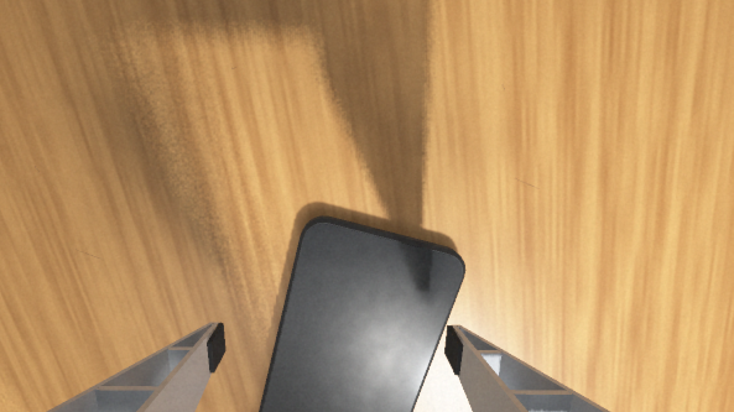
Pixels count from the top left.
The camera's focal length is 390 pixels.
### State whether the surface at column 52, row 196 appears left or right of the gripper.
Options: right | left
left

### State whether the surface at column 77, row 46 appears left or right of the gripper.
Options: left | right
left

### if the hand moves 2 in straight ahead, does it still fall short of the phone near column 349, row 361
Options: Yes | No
No

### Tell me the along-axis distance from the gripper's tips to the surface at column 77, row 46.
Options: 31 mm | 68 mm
31 mm

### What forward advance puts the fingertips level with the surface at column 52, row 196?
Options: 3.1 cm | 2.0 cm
3.1 cm

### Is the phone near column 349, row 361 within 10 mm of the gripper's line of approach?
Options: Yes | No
No

